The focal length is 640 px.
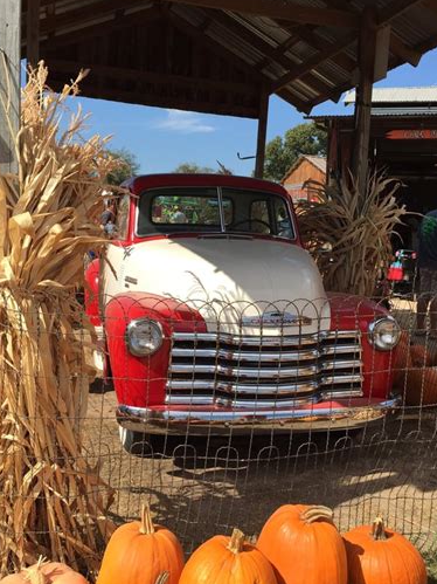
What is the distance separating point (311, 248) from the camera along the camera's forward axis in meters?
7.08

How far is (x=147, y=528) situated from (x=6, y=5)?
92.0 inches

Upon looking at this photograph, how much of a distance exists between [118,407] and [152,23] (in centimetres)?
1071

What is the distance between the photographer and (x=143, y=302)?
4136 millimetres

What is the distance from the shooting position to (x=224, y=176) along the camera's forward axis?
569 cm

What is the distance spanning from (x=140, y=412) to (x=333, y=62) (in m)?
8.27

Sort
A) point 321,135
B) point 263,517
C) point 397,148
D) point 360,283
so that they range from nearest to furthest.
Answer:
point 263,517, point 360,283, point 397,148, point 321,135

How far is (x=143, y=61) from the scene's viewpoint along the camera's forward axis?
12624 mm

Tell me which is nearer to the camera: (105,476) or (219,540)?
(219,540)

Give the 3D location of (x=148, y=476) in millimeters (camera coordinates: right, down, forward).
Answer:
(-456, 1210, 4223)

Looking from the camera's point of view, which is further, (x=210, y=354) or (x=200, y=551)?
(x=210, y=354)

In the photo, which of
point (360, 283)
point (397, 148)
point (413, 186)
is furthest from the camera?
point (413, 186)

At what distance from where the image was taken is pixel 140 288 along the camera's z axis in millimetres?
4752

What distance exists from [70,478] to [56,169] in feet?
4.40

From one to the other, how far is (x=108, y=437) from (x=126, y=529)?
7.64ft

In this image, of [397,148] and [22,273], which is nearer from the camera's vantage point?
[22,273]

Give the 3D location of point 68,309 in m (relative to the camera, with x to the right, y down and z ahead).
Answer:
(-0.66, 0.08, 2.84)

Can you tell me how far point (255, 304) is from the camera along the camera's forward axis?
14.1 feet

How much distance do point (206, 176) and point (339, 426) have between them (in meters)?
2.59

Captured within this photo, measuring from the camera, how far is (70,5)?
34.7ft

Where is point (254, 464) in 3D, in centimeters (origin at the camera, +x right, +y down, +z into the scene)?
(25, 121, 453)

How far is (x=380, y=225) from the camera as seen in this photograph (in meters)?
7.00

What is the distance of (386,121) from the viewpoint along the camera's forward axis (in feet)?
51.6
